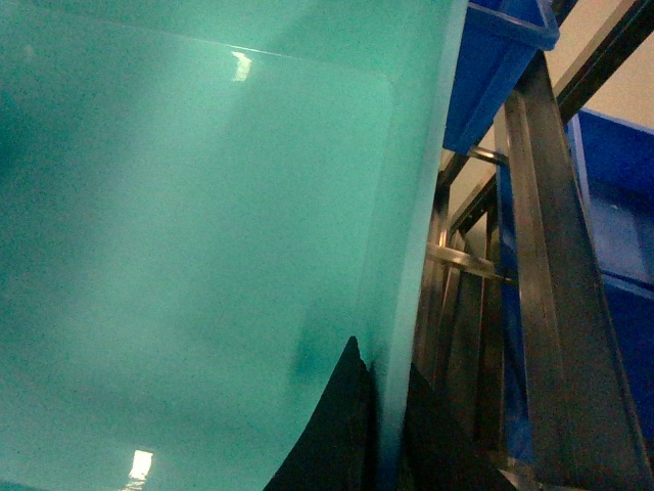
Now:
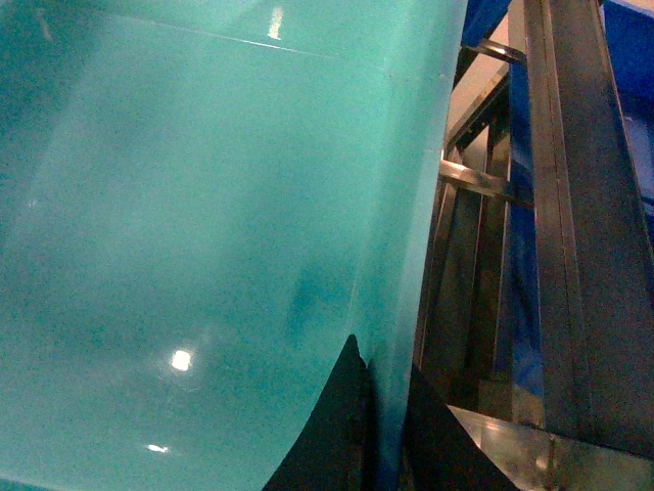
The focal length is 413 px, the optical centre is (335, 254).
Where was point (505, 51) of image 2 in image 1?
[492, 155]
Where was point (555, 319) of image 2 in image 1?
[540, 382]
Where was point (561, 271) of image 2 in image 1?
[544, 340]
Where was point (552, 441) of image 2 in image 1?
[540, 488]
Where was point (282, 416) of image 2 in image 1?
hidden
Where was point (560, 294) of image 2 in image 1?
[543, 360]
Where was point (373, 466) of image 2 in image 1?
on the gripper
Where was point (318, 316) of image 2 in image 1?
hidden
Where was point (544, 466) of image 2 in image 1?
out of view
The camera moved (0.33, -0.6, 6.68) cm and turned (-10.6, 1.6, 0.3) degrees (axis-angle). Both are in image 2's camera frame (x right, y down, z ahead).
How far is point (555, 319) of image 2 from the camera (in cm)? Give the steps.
In image 1: (540, 382)
Lens distortion: small
Without the rotation = (540, 382) rotated by (10.6, -1.6, -0.3) degrees = (519, 300)
Parallax in x = 519 − 555 = -36 px
Pixels from centre = 519 − 335 = 184 px
Depth = (focal length × move right − pixels from centre × move ahead) / parallax = (413 × 0.33 − 184 × 6.68) / (-36) = (136.29 − 1229.12) / (-36) = -1092.83 / (-36) = 30.4 cm
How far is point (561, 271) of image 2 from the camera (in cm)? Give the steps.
In image 1: (544, 340)
Lens distortion: small
Without the rotation = (544, 340) rotated by (10.6, -1.6, -0.3) degrees = (526, 261)
Parallax in x = 526 − 561 = -35 px
Pixels from centre = 526 − 335 = 191 px
Depth = (focal length × move right − pixels from centre × move ahead) / parallax = (413 × 0.33 − 191 × 6.68) / (-35) = (136.29 − 1275.88) / (-35) = -1139.59 / (-35) = 32.6 cm
